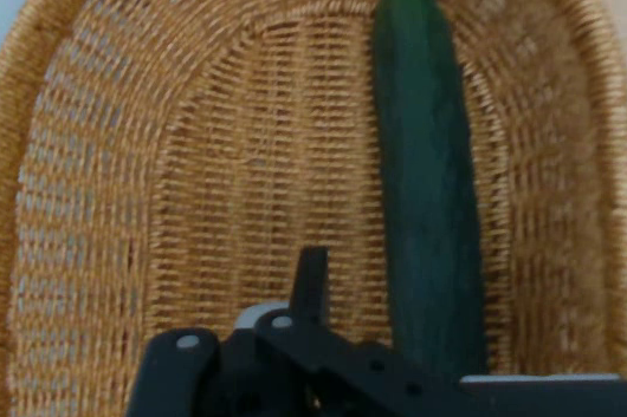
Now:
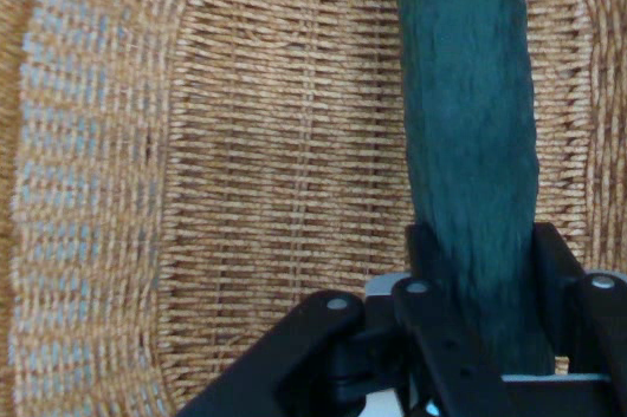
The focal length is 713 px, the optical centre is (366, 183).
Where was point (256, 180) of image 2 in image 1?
[225, 281]
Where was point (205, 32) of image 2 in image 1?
[179, 152]
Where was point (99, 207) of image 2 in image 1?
[87, 311]
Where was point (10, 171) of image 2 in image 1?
[6, 288]
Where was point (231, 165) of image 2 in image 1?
[203, 269]
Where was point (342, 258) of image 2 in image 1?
hidden
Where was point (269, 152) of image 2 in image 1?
[235, 256]
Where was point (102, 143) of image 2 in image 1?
[89, 255]
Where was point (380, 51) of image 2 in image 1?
[329, 164]
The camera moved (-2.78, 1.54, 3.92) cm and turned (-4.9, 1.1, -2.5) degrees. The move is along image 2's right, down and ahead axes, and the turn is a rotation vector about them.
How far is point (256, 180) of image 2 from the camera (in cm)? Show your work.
Same point in image 1: (225, 281)
Lens distortion: small
Without the rotation = (225, 281) rotated by (4.9, -1.1, 2.5) degrees = (209, 213)
Shift in x = 209 − 256 = -47 px
Pixels from centre = 209 − 366 = -157 px
Depth = (focal length × move right − pixels from centre × move ahead) / shift = (713 × (-2.78) − (-157) × 3.92) / (-47) = (-1982.14 − (-615.44)) / (-47) = -1366.7 / (-47) = 29.1 cm
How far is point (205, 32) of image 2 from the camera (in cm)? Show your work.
Same point in image 1: (179, 152)
Lens distortion: small
Without the rotation = (179, 152) rotated by (4.9, -1.1, 2.5) degrees = (166, 82)
Shift in y = 82 − 32 = 50 px
Pixels from centre = 82 − 183 = -101 px
Depth = (focal length × move down − pixels from centre × move ahead) / shift = (713 × 1.54 − (-101) × 3.92) / 50 = (1098.02 − (-395.92)) / 50 = 1493.94 / 50 = 29.9 cm
